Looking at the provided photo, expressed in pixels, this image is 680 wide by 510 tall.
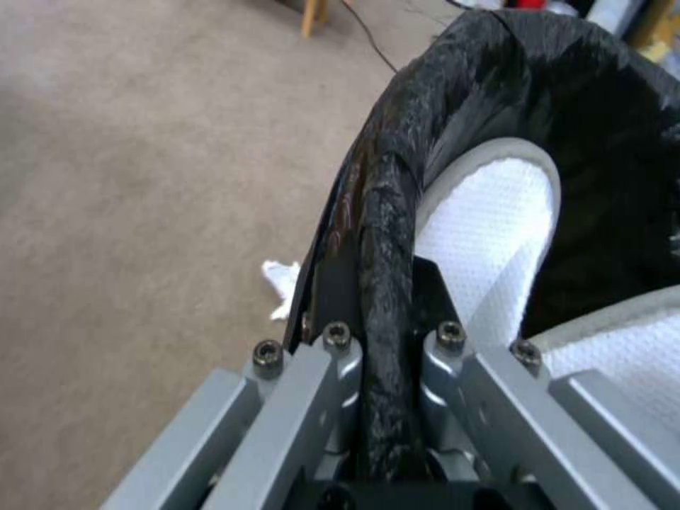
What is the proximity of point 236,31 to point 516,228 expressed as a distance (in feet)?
3.951

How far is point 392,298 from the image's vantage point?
0.094 metres

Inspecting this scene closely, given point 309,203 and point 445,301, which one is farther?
point 309,203

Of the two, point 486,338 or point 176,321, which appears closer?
point 486,338

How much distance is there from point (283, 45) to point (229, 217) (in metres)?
0.702

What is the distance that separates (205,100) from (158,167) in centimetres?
24.4

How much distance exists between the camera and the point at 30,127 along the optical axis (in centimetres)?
67.6

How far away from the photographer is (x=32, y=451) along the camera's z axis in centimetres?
40.5

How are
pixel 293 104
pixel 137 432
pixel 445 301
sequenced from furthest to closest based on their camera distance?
pixel 293 104
pixel 137 432
pixel 445 301

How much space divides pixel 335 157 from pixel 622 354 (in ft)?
2.603

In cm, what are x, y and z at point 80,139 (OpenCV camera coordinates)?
(-51.8, -16.8, 69.4)

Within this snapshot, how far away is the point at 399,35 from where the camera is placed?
1605mm

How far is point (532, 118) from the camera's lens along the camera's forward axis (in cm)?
16.3

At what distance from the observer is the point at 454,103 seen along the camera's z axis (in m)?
0.125

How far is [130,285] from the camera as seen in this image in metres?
0.554

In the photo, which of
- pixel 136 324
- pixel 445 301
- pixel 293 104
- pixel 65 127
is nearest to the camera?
pixel 445 301

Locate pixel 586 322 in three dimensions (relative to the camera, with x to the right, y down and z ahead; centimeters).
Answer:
(12.9, 2.8, 17.9)

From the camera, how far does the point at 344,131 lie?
1005 mm

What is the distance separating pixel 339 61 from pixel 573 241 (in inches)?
46.37

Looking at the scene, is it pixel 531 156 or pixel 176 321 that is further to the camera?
pixel 176 321

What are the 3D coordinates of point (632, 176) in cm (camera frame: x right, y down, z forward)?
(15.2, -2.9, 17.8)

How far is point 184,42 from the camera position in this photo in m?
1.021

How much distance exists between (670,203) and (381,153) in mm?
167
